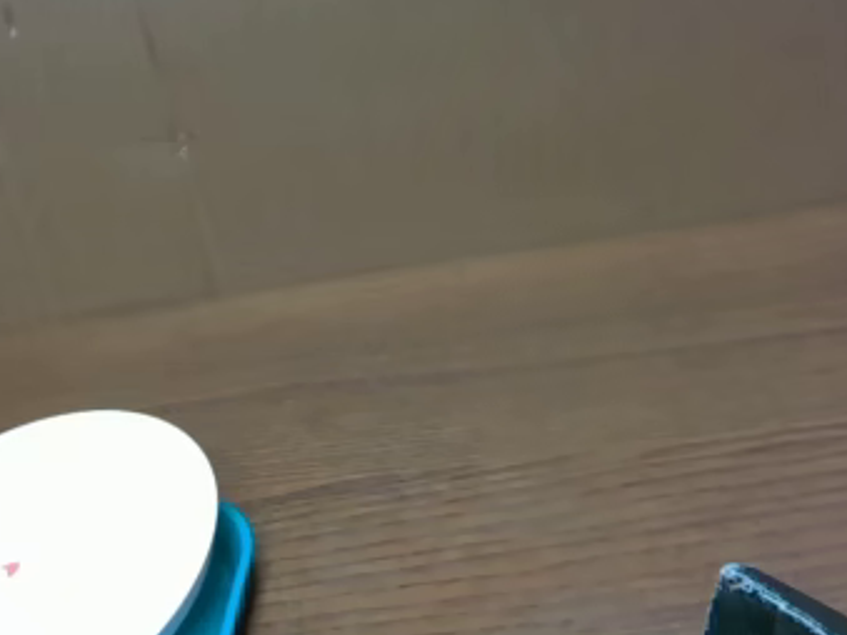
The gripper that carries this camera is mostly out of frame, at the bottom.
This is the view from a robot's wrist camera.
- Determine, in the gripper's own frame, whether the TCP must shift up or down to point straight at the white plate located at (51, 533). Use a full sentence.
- In the gripper's own frame, pointing straight at the white plate located at (51, 533) requires the gripper to move down.
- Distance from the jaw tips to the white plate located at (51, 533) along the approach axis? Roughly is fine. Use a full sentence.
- Ignoring sideways offset, the white plate located at (51, 533) is ahead of the fingertips along the tool axis by 9in.
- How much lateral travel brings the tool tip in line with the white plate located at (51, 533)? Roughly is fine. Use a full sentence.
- The left/right gap between the gripper fingers and the white plate located at (51, 533) measures 5in to the left.
